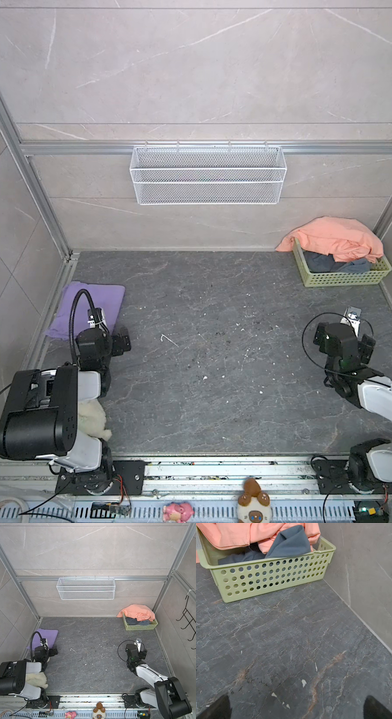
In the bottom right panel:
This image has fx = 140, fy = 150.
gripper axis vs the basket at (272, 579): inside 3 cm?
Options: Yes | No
No
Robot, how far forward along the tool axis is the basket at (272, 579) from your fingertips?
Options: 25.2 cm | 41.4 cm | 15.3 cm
25.2 cm
